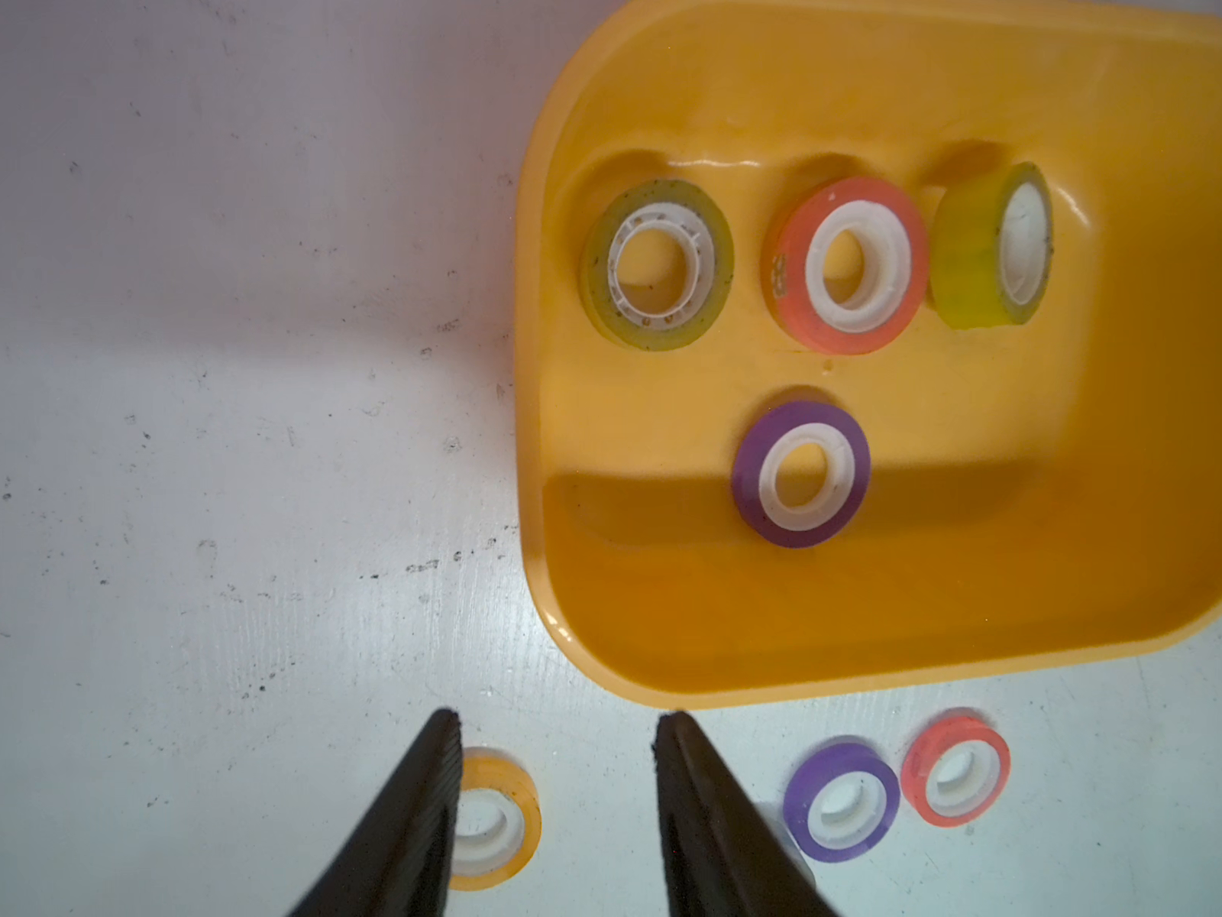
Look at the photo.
Jaw opening for the yellow-green roll located at (987, 246)? 4.1 cm
How far is the purple roll located at (801, 475) to the salmon roll located at (848, 267)? 7.4 cm
